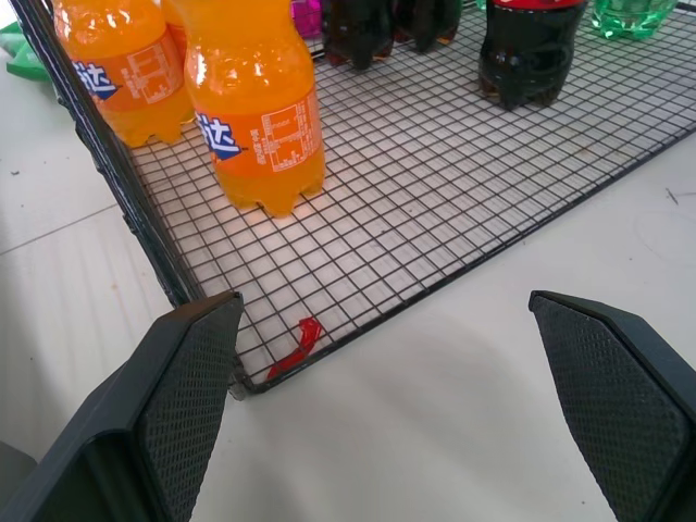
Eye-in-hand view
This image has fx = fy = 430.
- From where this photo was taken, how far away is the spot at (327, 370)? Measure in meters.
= 0.18
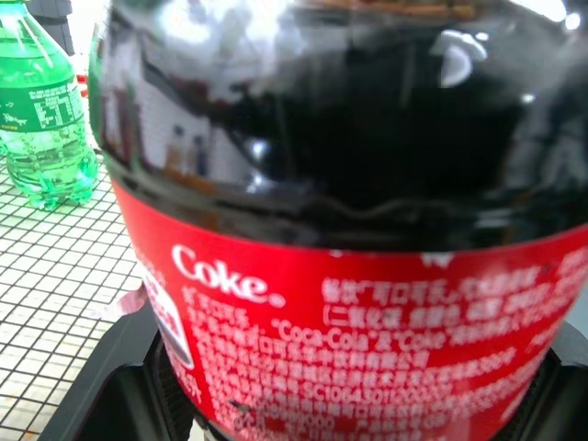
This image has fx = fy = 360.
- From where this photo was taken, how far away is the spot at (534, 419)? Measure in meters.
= 0.06
